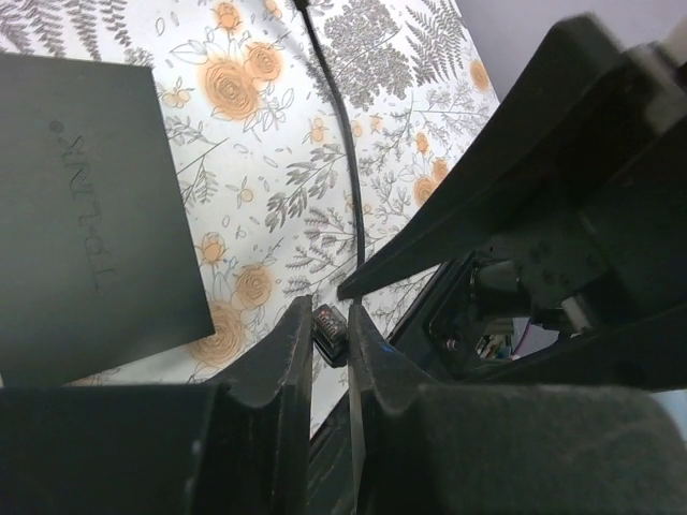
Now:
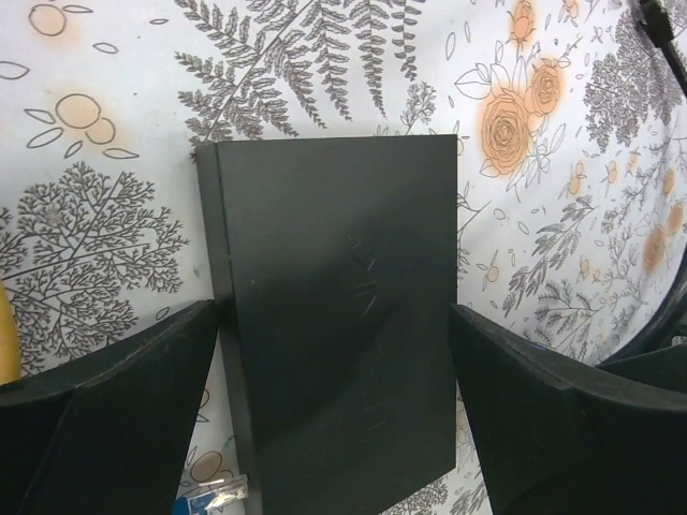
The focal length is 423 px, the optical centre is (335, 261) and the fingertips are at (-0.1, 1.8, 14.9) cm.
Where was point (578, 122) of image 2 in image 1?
[306, 89]
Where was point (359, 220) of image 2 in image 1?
[60, 114]
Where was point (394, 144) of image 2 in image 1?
[87, 66]
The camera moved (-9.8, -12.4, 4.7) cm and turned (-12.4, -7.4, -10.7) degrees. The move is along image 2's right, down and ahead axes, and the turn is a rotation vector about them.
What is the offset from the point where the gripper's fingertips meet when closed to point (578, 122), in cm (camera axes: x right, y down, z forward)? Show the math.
In image 1: (306, 89)
Lens distortion: small
Corrected for the turn = (306, 89) rotated by (12.4, 7.4, 10.7) degrees = (406, -28)
Parallax in x = 406 - 578 = -172 px
Pixels from centre = 406 - 335 = 71 px
Depth = (focal length * move right - pixels from centre * move ahead) / parallax = (423 * (-9.8) - 71 * 4.7) / (-172) = (-4145.4 - 333.7) / (-172) = -4479.1 / (-172) = 26.0 cm
Right of the camera: about 15.2 cm
Down from the camera: about -8.6 cm
From the fingertips = (right, down, depth) - fingertips = (15.2, -8.6, 26.0) - (-0.1, 1.8, 14.9) = (15.3, -10.4, 11.1) cm
Between the fingers? no
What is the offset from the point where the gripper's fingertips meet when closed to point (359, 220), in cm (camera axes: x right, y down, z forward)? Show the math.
In image 1: (60, 114)
Lens distortion: small
Corrected for the turn = (60, 114) rotated by (12.4, 7.4, 10.7) degrees = (147, -31)
Parallax in y = -31 - 220 = -251 px
Pixels from centre = -31 - 261 = -292 px
Depth = (focal length * move down - pixels from centre * move ahead) / parallax = (423 * (-12.4) - (-292) * 4.7) / (-251) = (-5245.2 - (-1372.4)) / (-251) = -3872.8 / (-251) = 15.4 cm
Right of the camera = (x - centre x) * depth / focal length = (359 - 335) * 15.4 / 423 = 0.9 cm
Down from the camera = (y - centre y) * depth / focal length = (220 - 261) * 15.4 / 423 = -1.5 cm
From the fingertips = (right, down, depth) - fingertips = (0.9, -1.5, 15.4) - (-0.1, 1.8, 14.9) = (1.0, -3.3, 0.5) cm
Between the fingers? no
